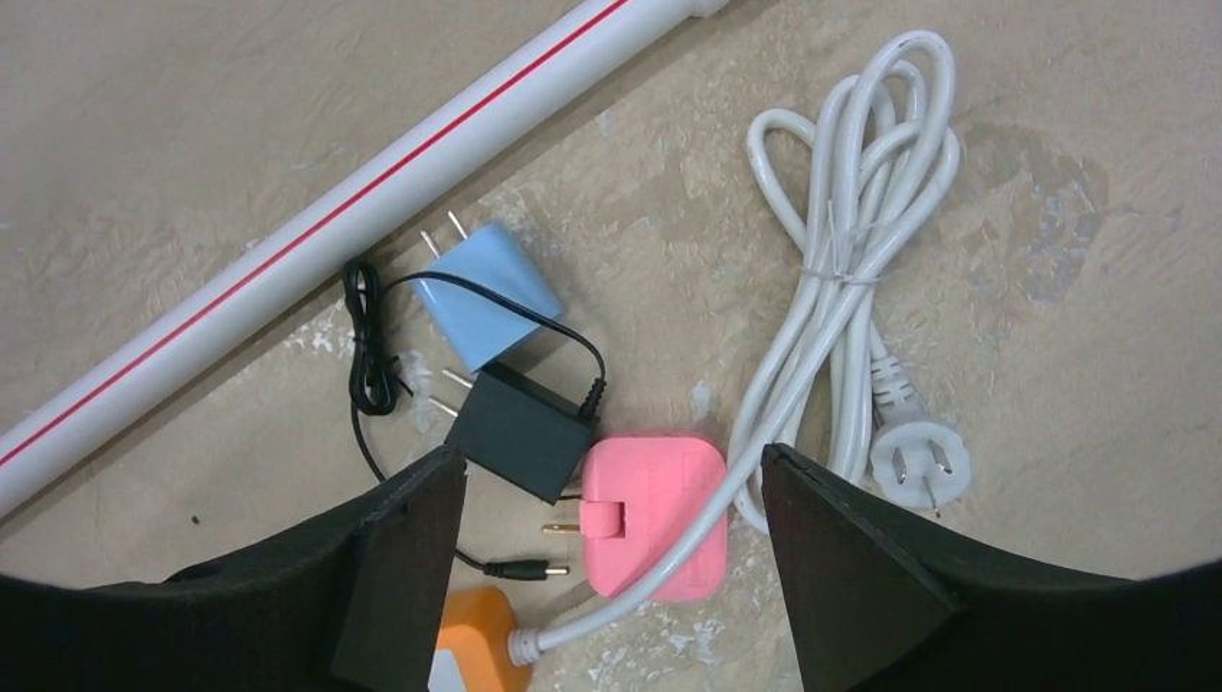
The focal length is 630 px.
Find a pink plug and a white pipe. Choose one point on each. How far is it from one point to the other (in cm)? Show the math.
Pink plug: at (650, 476), depth ≈ 24.0 cm
White pipe: at (600, 35), depth ≈ 22.0 cm
Offset across the image ≈ 16.0 cm
Depth offset = 24.0 − 22.0 = 2.0 cm
Straight-line distance = √(offset across the image² + depth offset²) = √(16.0² + 2.0²) = 16.1 cm
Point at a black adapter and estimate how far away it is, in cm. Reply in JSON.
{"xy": [523, 431], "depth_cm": 23.3}
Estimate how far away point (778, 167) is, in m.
0.246
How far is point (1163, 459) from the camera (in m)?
0.247
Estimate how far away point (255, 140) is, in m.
0.255
